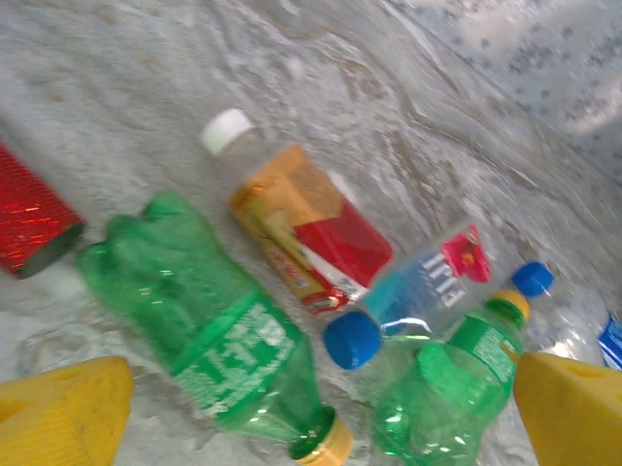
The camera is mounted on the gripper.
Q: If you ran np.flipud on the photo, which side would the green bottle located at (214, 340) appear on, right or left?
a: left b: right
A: a
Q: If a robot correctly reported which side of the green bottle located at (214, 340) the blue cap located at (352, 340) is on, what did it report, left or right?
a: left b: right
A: b
